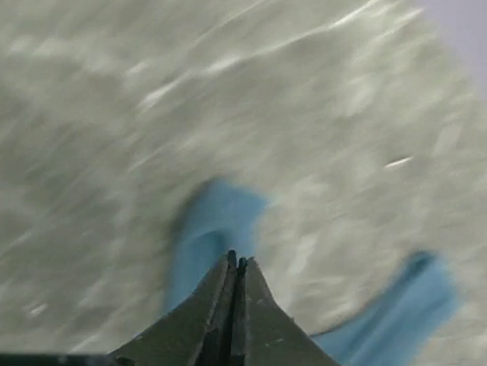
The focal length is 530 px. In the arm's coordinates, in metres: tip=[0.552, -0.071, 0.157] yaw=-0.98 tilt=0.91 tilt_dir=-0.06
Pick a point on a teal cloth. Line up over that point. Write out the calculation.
Teal cloth: at (379, 341)
Spot straight below the gripper: (79, 195)
Gap right in the picture ≈ 0.221 m
Gap up in the picture ≈ -0.135 m
Picture right, in the arm's axes = (cos(yaw), sin(yaw)) = (cos(-0.98), sin(-0.98)) = (0.557, -0.830)
Picture up, in the arm's axes = (-sin(yaw), cos(yaw)) = (0.830, 0.557)
Move = gap right × picture right + gap up × picture up = 0.221 × (0.557, -0.830) + (-0.135) × (0.830, 0.557) = (0.011, -0.259) m
New position = tip + move = (0.552, -0.071) + (0.011, -0.259) = (0.563, -0.330) m
Length of the move = √(0.011² + (-0.259)²) = 0.259 m
Lined up to begin with (within 0.02 m)? 0.259 ≥ 0.02, so no
